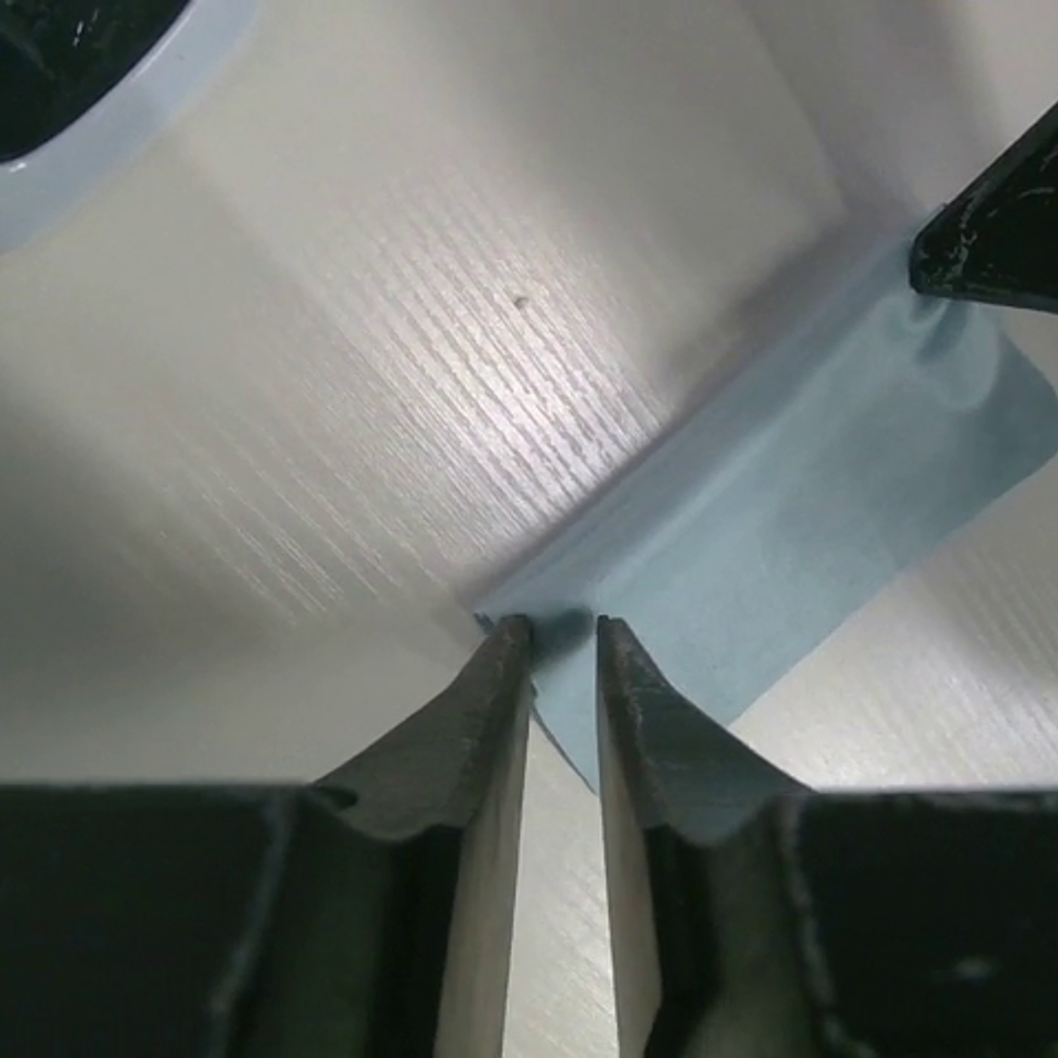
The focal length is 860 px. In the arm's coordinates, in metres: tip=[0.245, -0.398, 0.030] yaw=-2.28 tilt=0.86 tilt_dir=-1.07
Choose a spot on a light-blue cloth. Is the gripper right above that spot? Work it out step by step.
Light-blue cloth: pixel (880, 428)
Going straight down, the gripper lands at: (533, 623)
Offset right in the image ≈ 0.084 m
Offset up in the image ≈ 0.038 m
Image right, in the arm's axes = (cos(yaw), sin(yaw)) = (cos(-2.28), sin(-2.28)) = (-0.651, -0.759)
Image up, in the arm's axes = (-sin(yaw), cos(yaw)) = (0.759, -0.651)
Move = offset right × image right + offset up × image up = 0.084 × (-0.651, -0.759) + 0.038 × (0.759, -0.651) = (-0.026, -0.088) m
Target = tip + move = (0.245, -0.398) + (-0.026, -0.088) = (0.219, -0.486) m
Distance to move = √((-0.026)² + (-0.088)²) = 0.092 m
Lined up (within 0.02 m)? 0.092 ≥ 0.02, so no
